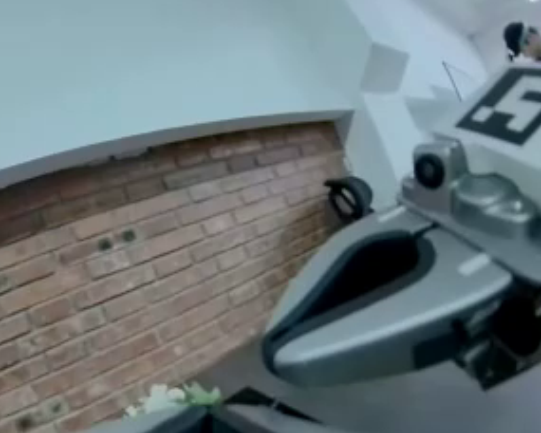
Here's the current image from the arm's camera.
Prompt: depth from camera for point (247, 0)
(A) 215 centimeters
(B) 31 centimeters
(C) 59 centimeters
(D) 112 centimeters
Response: D

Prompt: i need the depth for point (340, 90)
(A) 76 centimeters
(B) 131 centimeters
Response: B

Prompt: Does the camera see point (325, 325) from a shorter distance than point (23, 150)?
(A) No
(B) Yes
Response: B

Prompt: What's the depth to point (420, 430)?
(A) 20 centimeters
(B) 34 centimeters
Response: B

